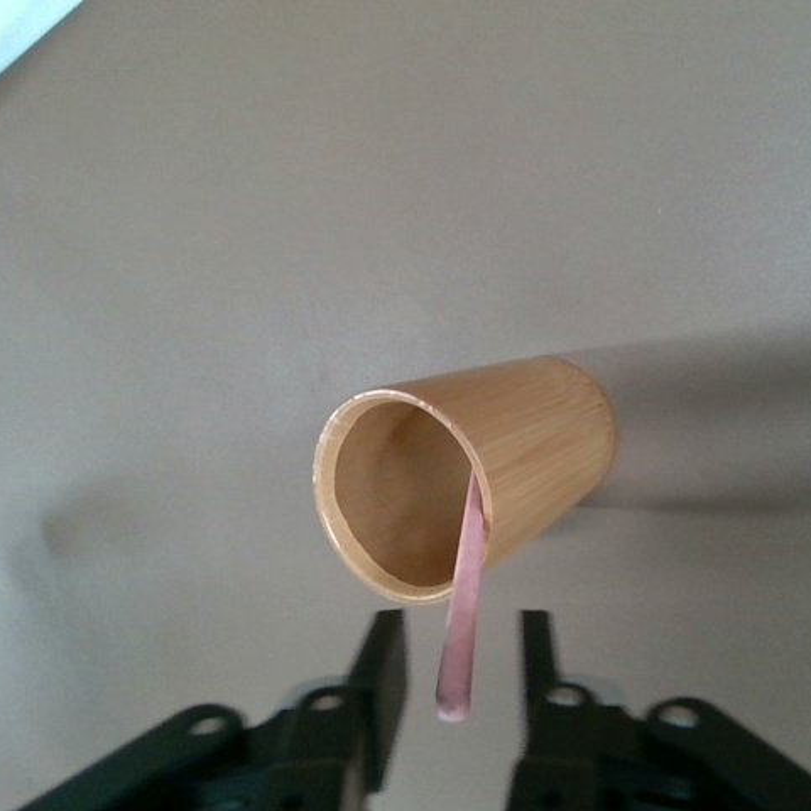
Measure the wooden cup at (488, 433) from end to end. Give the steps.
Physical span ≈ 14.4 cm
Opposite edges: (332, 545), (580, 368)
Apparent span = √((580 − 332)² + (545 − 368)²) = 305 px
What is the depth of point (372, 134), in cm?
37.2
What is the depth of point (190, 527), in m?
0.518
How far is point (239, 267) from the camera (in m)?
0.443
